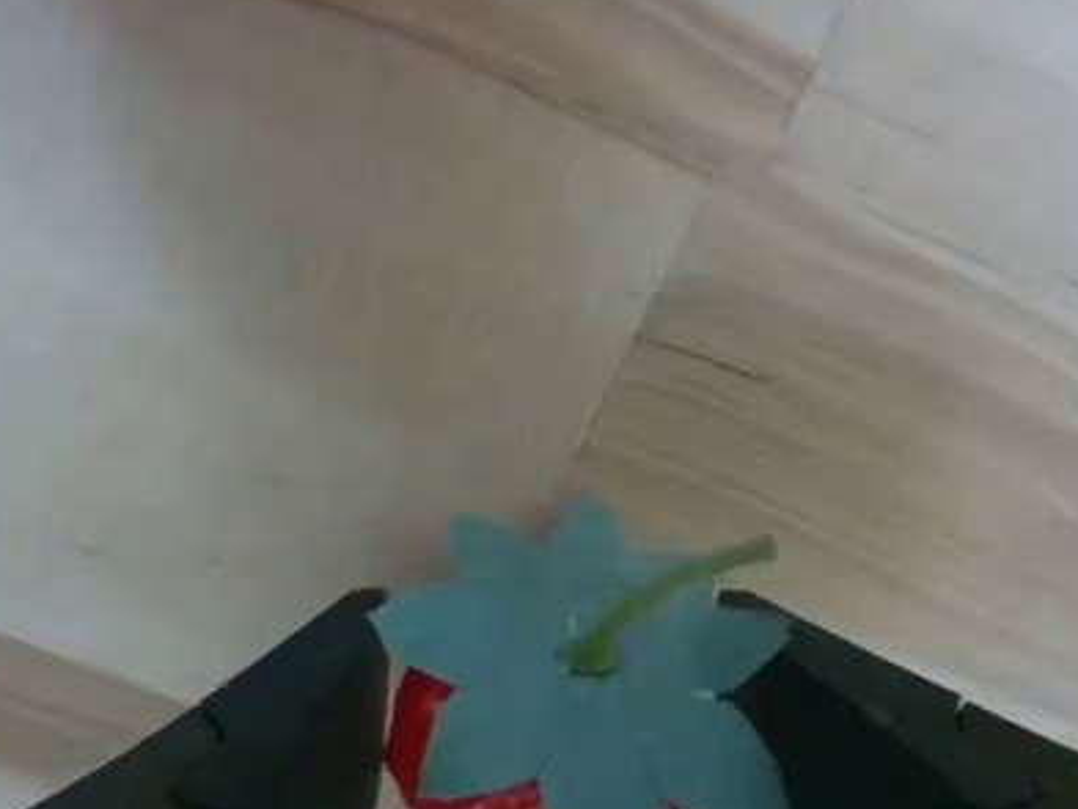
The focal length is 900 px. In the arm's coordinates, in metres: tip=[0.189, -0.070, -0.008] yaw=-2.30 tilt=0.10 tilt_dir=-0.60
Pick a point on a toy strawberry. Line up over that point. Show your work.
Toy strawberry: pixel (567, 730)
Where the gripper would land: (573, 627)
Gap right in the picture ~ -0.002 m
Gap up in the picture ~ -0.003 m
Picture right, in the arm's axes = (cos(yaw), sin(yaw)) = (cos(-2.30), sin(-2.30)) = (-0.666, -0.746)
Picture up, in the arm's axes = (-sin(yaw), cos(yaw)) = (0.746, -0.666)
Move = gap right * picture right + gap up * picture up = -0.002 * (-0.666, -0.746) + (-0.003) * (0.746, -0.666) = (-0.001, 0.003) m
Target = tip + move = (0.189, -0.070) + (-0.001, 0.003) = (0.188, -0.067) m
Length of the move = sqrt((-0.001)**2 + 0.003**2) = 0.003 m
Lined up already (within 0.02 m)? 0.003 < 0.02, so yes
